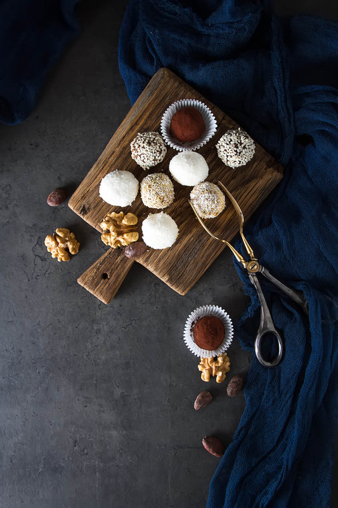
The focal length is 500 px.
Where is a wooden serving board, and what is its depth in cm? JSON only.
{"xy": [190, 230], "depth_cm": 44.7}
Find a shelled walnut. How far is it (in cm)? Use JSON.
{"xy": [119, 229], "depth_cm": 43.6}
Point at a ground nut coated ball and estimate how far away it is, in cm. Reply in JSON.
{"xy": [236, 148], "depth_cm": 42.0}
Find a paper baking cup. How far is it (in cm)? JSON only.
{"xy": [205, 118], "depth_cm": 43.3}
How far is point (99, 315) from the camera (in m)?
0.472
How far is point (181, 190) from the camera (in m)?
0.442
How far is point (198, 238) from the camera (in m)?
0.448
